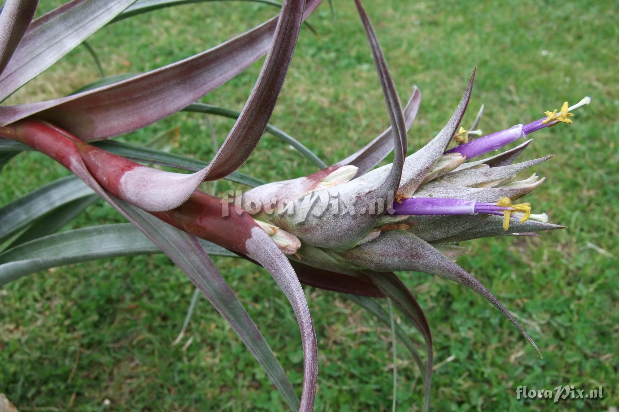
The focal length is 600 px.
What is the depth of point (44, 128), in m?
0.242
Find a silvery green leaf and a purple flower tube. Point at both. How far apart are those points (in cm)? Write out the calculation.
Silvery green leaf: at (419, 261), depth ≈ 20.2 cm
Purple flower tube: at (514, 133), depth ≈ 20.4 cm
Gap in the image plane ≈ 5.5 cm
Depth gap = 20.4 - 20.2 = 0.2 cm
Distance = sqrt(gap in the image plane^2 + depth gap^2) = sqrt(5.5^2 + 0.2^2) = 5.5 cm
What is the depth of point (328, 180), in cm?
21.4
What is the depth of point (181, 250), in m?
0.230
